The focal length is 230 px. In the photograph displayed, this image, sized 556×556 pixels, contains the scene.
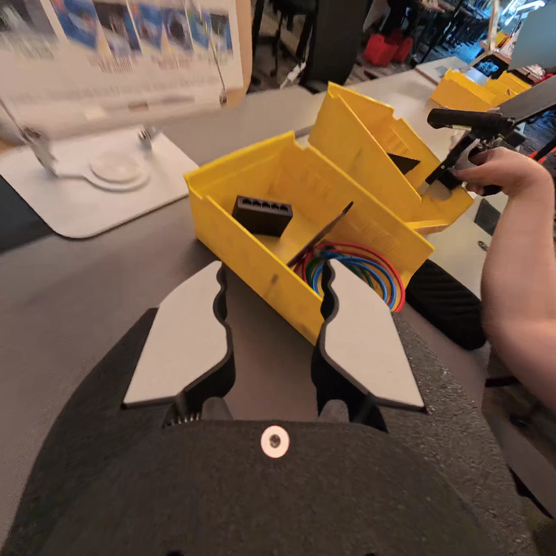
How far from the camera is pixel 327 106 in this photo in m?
0.432

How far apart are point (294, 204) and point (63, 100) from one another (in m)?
0.314

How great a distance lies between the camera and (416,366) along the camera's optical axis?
0.070 m

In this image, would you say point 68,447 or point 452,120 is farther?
point 452,120

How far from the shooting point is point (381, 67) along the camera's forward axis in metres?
3.609

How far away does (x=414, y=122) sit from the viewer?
94.4cm

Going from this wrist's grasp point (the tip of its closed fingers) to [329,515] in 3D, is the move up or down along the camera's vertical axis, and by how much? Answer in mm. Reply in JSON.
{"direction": "down", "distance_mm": 49}

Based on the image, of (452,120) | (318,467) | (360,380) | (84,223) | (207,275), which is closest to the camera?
(318,467)

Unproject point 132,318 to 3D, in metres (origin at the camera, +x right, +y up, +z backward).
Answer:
(-0.163, -0.045, -0.261)

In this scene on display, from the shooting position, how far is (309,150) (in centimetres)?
36.1

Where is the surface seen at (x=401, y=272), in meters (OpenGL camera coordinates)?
(0.200, 0.010, -0.377)

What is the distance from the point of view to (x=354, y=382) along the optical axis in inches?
2.57

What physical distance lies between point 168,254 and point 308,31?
3046mm

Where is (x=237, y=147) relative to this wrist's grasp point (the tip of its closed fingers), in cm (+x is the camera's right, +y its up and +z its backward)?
(-8.2, 25.6, -32.9)

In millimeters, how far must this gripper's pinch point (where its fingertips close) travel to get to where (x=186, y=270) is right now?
205

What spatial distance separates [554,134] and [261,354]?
6573 millimetres

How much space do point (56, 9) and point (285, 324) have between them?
340mm

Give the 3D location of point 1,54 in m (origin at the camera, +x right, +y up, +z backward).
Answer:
(-0.184, 0.149, -0.155)

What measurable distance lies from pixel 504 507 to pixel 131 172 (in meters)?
0.444

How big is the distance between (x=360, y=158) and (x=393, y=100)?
0.906 meters

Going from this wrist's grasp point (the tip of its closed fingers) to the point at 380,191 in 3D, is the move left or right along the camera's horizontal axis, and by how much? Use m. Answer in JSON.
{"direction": "right", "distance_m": 0.167}

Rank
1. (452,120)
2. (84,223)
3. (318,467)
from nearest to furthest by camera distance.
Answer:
1. (318,467)
2. (84,223)
3. (452,120)

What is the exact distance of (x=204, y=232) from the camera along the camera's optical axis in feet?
1.004

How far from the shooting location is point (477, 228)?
632mm

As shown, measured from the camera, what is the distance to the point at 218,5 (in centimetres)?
24.4

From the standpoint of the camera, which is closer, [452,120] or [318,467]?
[318,467]
